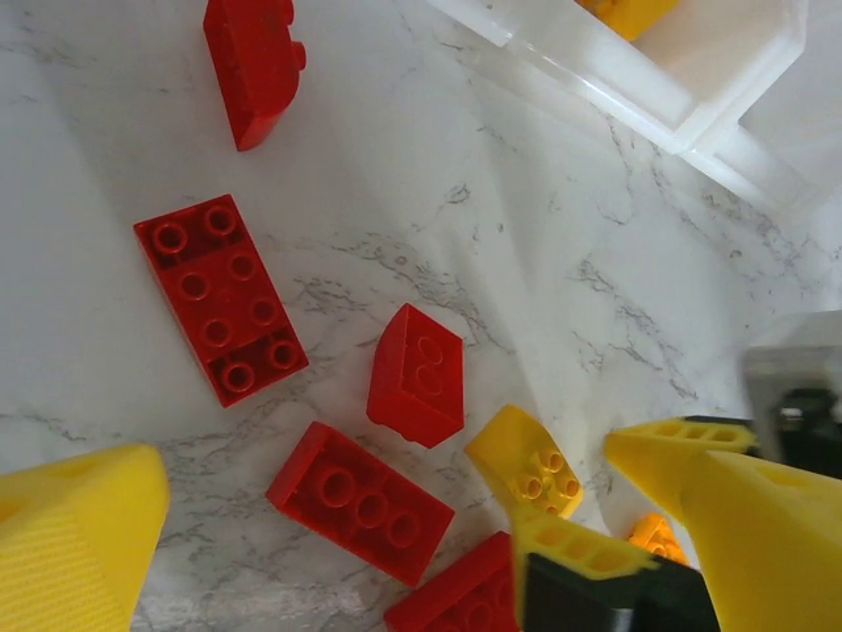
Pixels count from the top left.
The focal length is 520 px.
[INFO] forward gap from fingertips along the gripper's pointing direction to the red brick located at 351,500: 2 inches
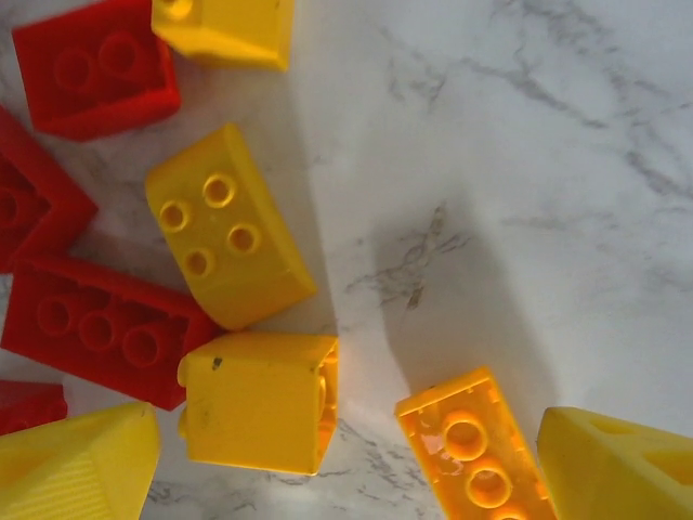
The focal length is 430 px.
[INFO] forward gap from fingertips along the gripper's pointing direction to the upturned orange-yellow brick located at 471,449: 1 inch
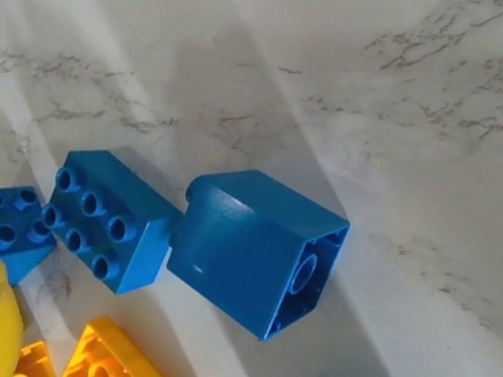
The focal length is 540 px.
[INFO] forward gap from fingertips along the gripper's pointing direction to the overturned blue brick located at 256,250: 2 inches
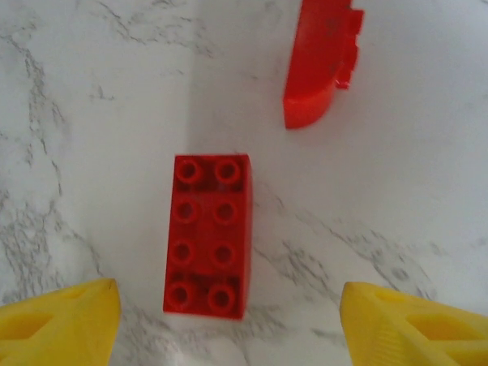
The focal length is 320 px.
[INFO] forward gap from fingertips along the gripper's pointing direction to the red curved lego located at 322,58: 2 inches
